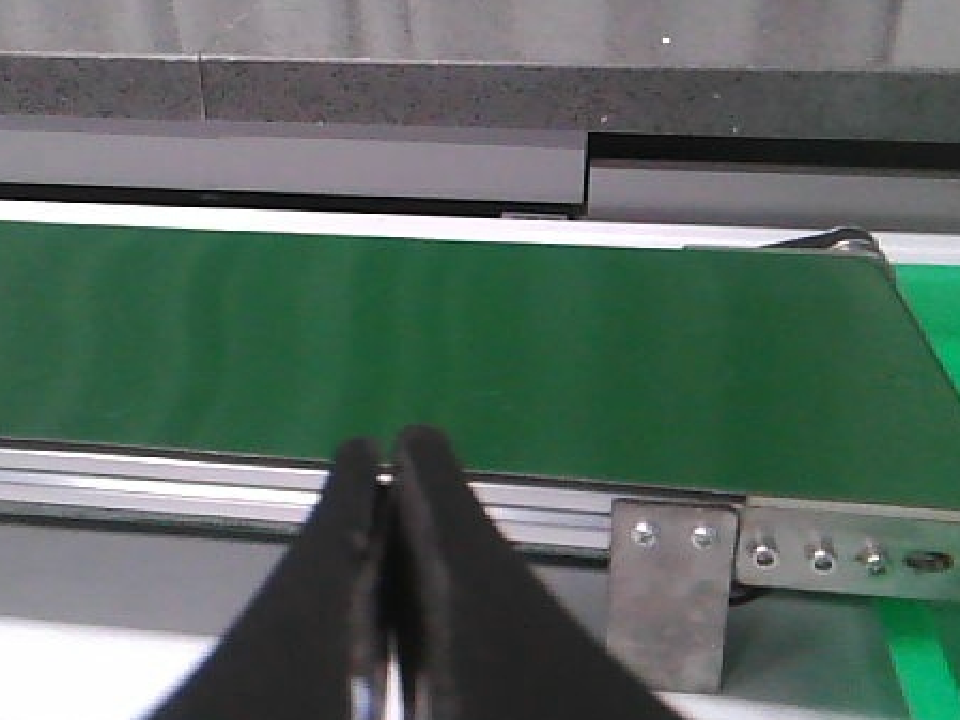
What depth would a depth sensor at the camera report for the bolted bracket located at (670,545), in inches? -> 11.7 in
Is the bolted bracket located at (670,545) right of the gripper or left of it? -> right
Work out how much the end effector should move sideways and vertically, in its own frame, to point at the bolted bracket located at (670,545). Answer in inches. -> right by 3.0 in / down by 4.6 in
